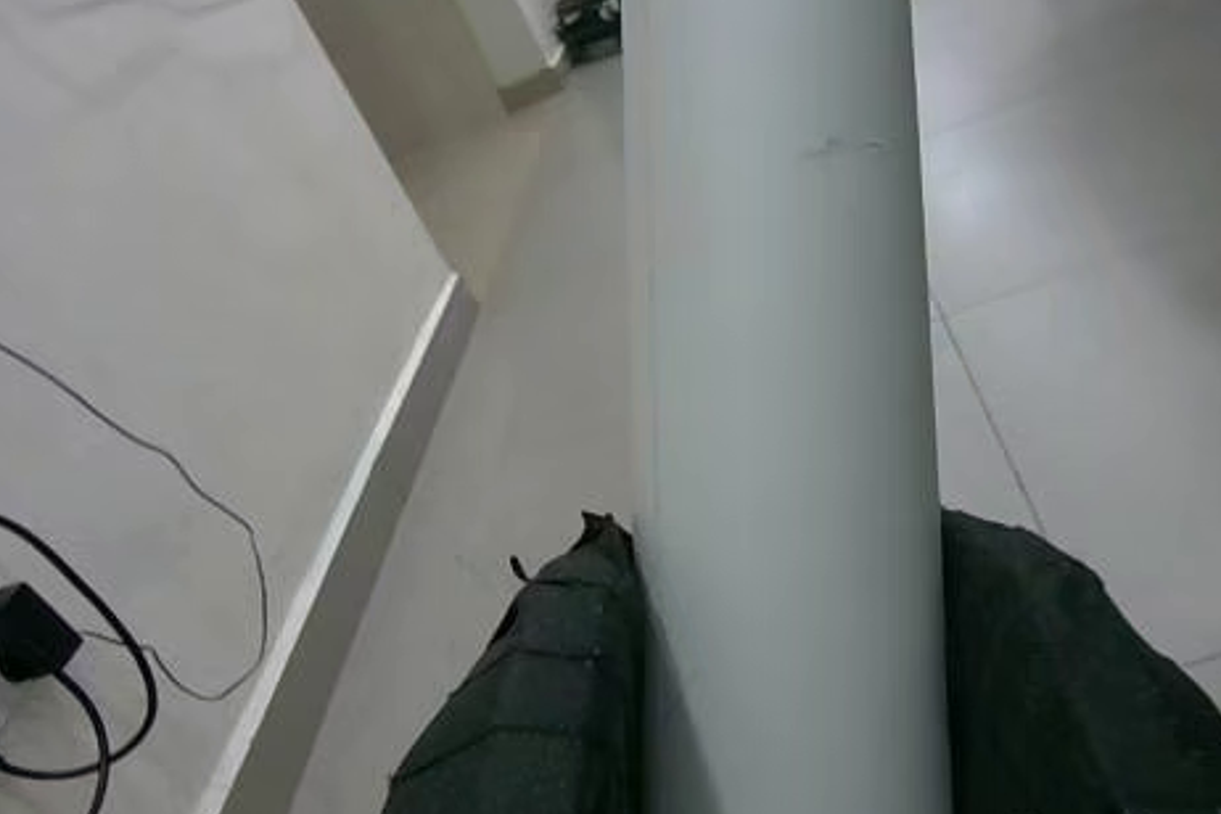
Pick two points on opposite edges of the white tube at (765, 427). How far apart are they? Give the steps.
Physical size ~ 2.5 cm
Edges: (638, 429), (932, 426)
Apparent size = sqrt((932 - 638)**2 + (429 - 426)**2) = 294 px
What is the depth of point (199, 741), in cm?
84.4
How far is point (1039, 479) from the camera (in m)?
0.869
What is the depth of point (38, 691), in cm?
71.2
